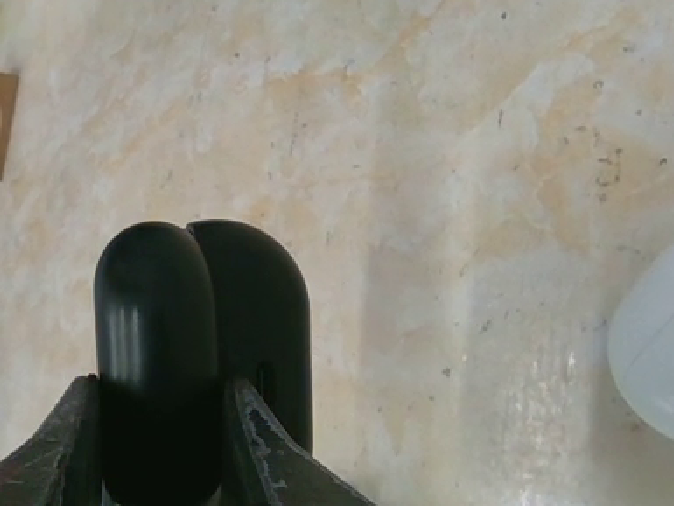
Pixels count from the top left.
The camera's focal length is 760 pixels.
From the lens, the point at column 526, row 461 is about 20.4cm away.
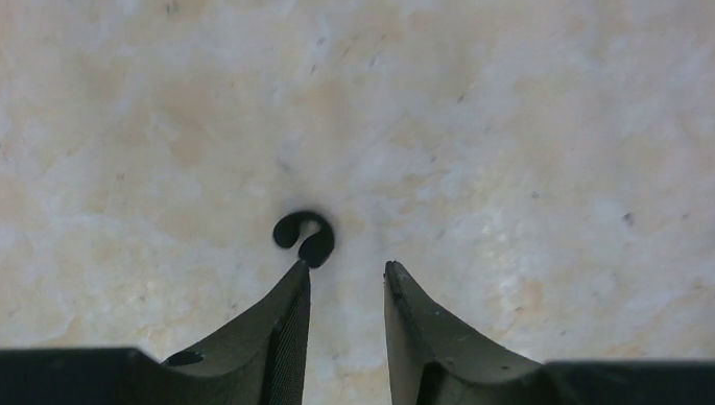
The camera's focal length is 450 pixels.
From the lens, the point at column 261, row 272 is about 20.3cm away.
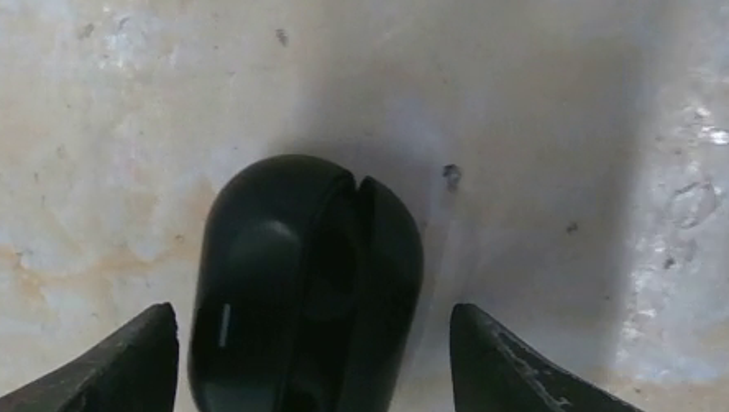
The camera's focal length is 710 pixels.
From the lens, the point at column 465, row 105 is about 14.0cm away.
